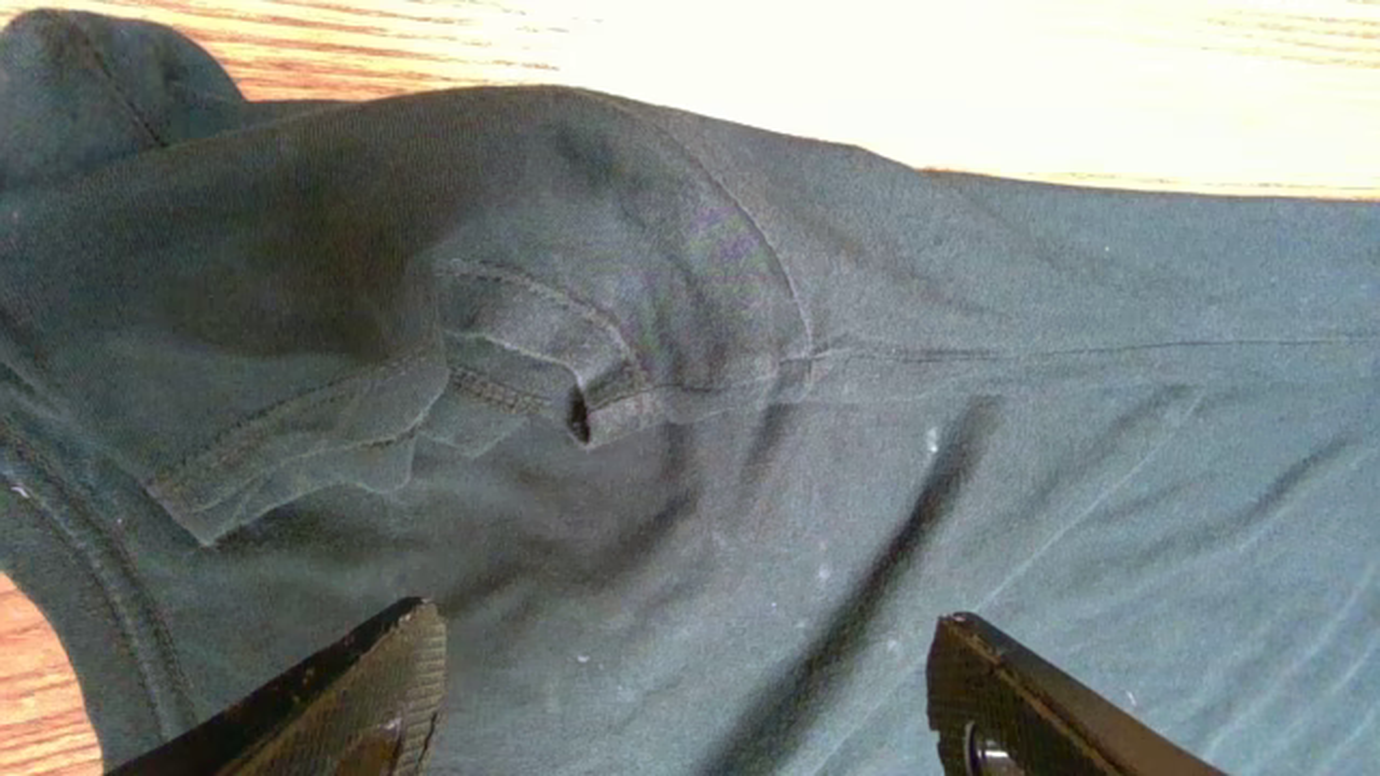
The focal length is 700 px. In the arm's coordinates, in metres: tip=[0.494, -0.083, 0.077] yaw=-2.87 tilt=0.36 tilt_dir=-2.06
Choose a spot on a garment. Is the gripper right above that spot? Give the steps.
Garment: pixel (615, 369)
Where the gripper would land: (604, 460)
Error right in the picture ≈ 0.003 m
Error up in the picture ≈ 0.023 m
Picture right, in the arm's axes = (cos(yaw), sin(yaw)) = (cos(-2.87), sin(-2.87)) = (-0.963, -0.268)
Picture up, in the arm's axes = (-sin(yaw), cos(yaw)) = (0.268, -0.963)
Move = error right * picture right + error up * picture up = 0.003 * (-0.963, -0.268) + 0.023 * (0.268, -0.963) = (0.003, -0.023) m
Target = tip + move = (0.494, -0.083) + (0.003, -0.023) = (0.497, -0.106) m
Distance to move = sqrt(0.003^2 + (-0.023)^2) = 0.023 m
Lined up (within 0.02 m)? 0.023 >= 0.02, so no
